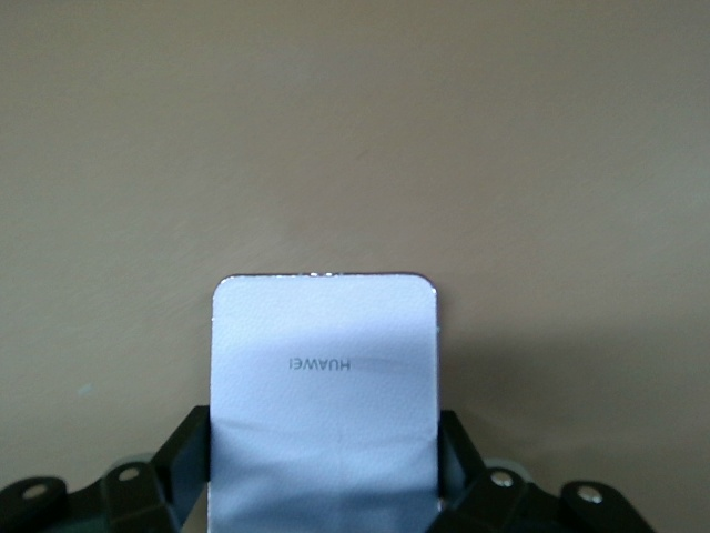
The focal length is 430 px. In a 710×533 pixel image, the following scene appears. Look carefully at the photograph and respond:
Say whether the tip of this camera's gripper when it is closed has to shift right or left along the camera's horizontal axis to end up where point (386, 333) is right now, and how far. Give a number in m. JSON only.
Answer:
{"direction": "right", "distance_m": 0.020}

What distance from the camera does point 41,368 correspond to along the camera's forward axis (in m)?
0.17

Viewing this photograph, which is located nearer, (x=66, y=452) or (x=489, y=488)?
(x=489, y=488)

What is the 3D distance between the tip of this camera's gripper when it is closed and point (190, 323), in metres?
0.07

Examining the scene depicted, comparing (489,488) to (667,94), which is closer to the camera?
(489,488)

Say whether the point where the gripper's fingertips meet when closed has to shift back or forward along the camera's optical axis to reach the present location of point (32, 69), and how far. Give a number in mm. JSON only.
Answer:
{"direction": "forward", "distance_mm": 19}

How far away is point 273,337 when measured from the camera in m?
0.14

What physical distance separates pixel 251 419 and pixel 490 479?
7.4cm

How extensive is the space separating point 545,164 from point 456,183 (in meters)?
0.04

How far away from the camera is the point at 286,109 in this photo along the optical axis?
17.4cm

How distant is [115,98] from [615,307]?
21.5 cm

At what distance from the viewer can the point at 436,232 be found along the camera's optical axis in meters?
0.16

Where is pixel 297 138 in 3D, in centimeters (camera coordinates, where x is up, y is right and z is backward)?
(5.2, -2.4, -17.2)

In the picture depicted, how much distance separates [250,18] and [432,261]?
0.13m

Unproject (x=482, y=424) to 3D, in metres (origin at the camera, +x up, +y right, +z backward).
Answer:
(-0.056, 0.044, -0.153)

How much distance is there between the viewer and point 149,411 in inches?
6.31

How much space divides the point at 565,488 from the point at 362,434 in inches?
2.29

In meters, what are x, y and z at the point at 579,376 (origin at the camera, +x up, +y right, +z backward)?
(-0.039, 0.080, -0.154)

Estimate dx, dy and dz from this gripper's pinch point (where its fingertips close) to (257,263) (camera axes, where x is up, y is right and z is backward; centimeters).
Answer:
(6.1, -2.8, -0.2)

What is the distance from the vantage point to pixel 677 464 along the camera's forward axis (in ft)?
0.48

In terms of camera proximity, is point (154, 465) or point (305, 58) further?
point (305, 58)

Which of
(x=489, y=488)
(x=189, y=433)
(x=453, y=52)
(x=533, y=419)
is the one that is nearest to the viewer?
(x=489, y=488)

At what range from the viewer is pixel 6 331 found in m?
0.17

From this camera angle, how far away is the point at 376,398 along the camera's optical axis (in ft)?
0.45

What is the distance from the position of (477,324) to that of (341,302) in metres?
0.05

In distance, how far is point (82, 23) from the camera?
0.607ft

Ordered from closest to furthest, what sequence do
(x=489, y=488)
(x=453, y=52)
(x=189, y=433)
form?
(x=489, y=488), (x=189, y=433), (x=453, y=52)
